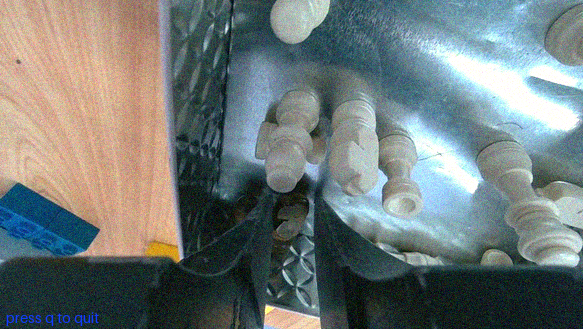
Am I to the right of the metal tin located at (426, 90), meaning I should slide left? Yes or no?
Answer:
No.
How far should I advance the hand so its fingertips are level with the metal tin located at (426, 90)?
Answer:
1.2 cm.
